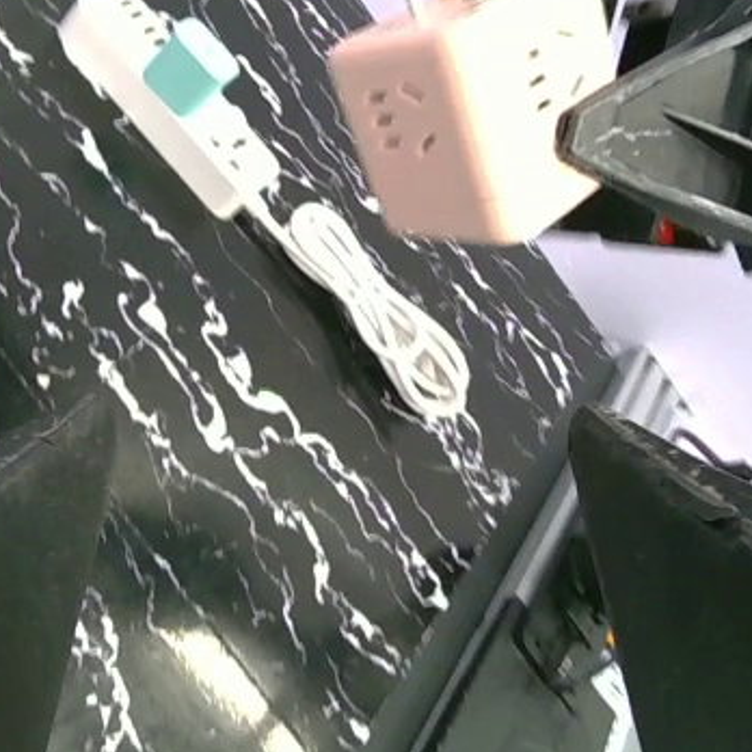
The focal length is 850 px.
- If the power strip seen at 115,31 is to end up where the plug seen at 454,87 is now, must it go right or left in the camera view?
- right
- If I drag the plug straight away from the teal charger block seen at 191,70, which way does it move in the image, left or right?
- right
